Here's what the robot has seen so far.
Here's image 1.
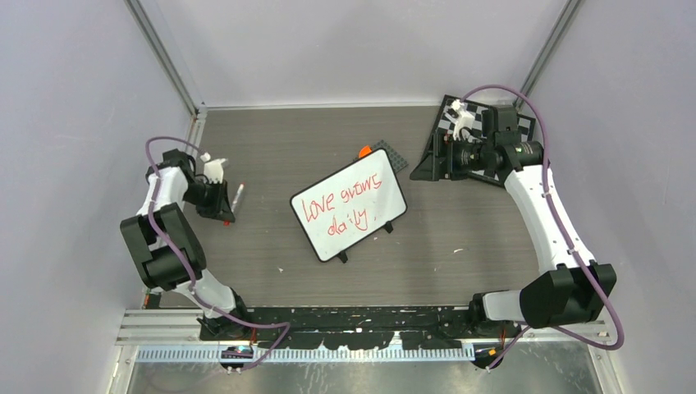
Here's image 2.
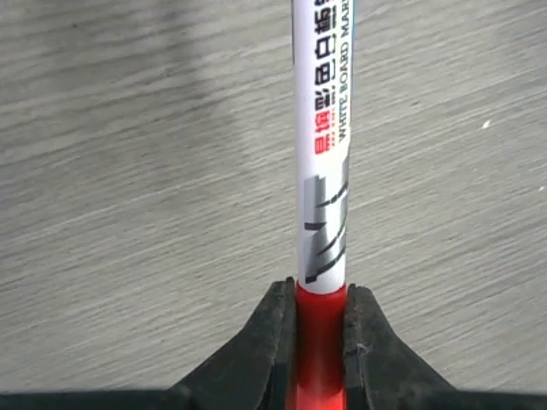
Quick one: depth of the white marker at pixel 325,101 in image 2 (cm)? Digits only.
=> 9.9
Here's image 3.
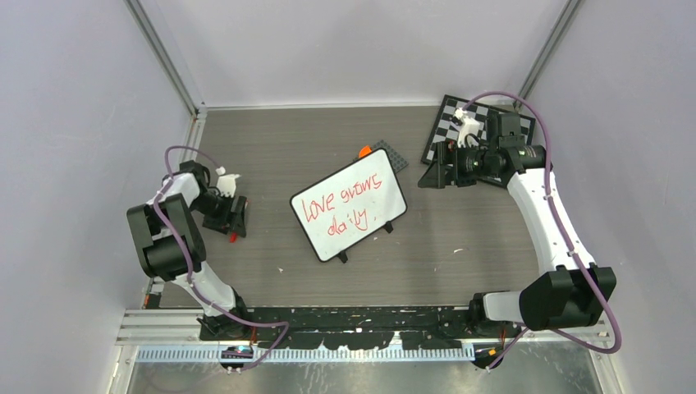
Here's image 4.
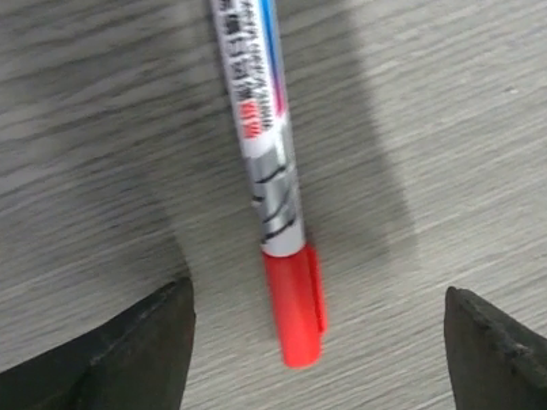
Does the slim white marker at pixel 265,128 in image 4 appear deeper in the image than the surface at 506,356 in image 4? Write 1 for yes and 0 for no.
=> 1
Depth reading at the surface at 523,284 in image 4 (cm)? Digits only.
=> 18.2
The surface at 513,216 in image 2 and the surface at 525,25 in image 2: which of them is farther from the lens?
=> surface at 513,216 in image 2
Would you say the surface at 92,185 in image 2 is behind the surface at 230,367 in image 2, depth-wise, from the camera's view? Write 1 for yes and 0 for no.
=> 1
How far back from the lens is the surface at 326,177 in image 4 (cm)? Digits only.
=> 14.3
